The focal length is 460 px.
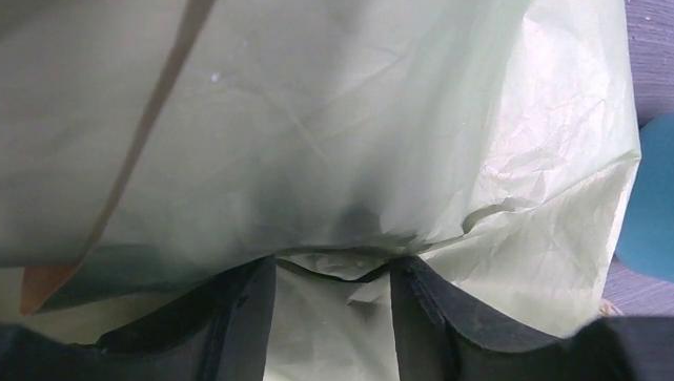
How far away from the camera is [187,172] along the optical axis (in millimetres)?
100

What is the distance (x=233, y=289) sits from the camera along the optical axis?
101 mm

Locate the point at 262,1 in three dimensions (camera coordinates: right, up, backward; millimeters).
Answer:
(-15, 39, -93)

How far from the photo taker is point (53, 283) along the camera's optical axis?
105 mm

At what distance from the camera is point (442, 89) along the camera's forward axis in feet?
0.354

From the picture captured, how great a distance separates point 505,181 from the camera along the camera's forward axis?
124mm

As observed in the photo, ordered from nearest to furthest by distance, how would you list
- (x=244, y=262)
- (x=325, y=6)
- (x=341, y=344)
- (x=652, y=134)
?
(x=325, y=6), (x=244, y=262), (x=341, y=344), (x=652, y=134)

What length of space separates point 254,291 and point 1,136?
6.5cm

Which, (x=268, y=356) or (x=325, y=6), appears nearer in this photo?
(x=325, y=6)

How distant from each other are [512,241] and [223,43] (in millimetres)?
100

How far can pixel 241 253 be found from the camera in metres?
0.114

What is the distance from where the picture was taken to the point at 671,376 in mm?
31

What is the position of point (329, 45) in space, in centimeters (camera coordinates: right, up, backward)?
(-0.2, 3.1, -9.7)

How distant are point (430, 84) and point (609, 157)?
0.211ft

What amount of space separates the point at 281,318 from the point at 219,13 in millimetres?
88

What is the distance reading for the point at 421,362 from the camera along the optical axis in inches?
3.40

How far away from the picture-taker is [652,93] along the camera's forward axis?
0.266 metres

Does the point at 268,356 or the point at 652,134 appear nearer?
the point at 268,356

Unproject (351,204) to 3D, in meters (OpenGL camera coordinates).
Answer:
(0.004, -0.003, -0.112)

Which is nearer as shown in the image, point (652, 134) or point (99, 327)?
point (99, 327)

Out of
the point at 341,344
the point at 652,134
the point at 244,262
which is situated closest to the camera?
the point at 244,262

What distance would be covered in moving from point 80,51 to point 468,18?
8.7 cm

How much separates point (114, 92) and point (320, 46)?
0.150ft
